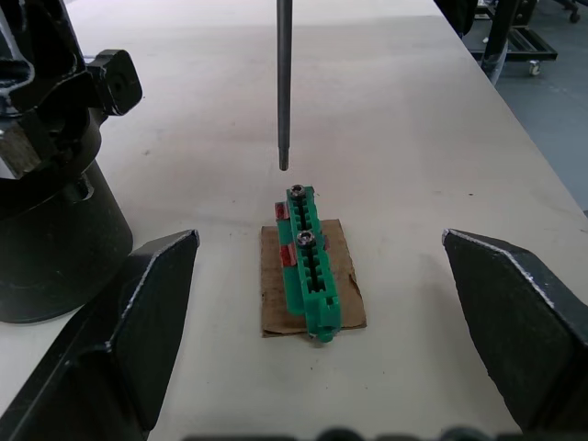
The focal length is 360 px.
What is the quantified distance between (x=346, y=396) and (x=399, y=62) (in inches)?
7.80

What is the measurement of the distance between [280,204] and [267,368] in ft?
0.17

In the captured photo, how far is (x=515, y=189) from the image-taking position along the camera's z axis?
12.8cm

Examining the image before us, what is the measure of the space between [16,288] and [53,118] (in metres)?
0.05

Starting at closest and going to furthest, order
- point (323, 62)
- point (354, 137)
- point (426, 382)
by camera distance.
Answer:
point (426, 382)
point (354, 137)
point (323, 62)

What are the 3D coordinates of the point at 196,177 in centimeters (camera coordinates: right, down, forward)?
(-3.7, -1.6, 14.3)

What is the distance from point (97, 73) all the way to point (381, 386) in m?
0.10

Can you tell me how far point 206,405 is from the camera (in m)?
0.08

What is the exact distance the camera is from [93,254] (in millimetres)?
102

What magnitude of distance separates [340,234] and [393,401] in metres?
0.05

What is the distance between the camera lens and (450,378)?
8.4 centimetres

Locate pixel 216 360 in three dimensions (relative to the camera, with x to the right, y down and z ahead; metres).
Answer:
(-0.018, 0.036, 0.089)

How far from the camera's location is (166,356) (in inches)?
3.12

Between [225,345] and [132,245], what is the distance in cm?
5.2

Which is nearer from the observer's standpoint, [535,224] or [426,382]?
[426,382]

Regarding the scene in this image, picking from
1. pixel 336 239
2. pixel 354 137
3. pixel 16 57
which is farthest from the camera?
pixel 354 137

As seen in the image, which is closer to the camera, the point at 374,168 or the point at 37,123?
the point at 37,123

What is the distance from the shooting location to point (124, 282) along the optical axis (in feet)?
0.23

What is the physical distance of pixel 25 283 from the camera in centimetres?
9.1

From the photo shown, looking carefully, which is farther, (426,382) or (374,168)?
(374,168)

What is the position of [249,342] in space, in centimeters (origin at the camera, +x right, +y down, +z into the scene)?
(-1.1, 3.2, 9.3)

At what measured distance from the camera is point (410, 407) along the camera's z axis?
0.261 ft

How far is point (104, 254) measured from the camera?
0.348 feet
